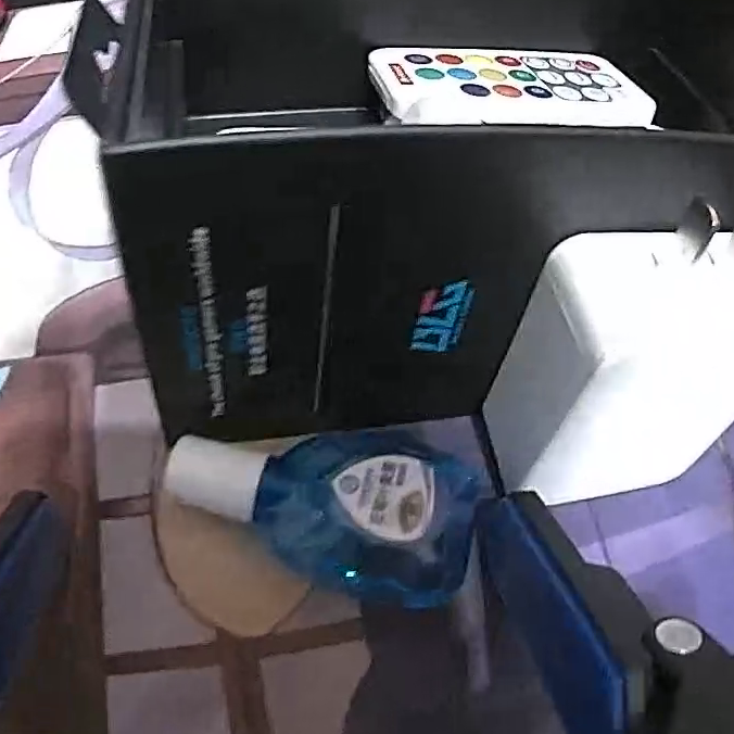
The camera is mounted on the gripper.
If the robot kept only the right half of the image, would the white charger still be visible? Format: JSON
Answer:
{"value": "yes"}
Scanning the photo from left to right, which object comes up first: the white charger or the blue bottle at (368, 513)? Format: JSON
Answer:
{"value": "the blue bottle"}
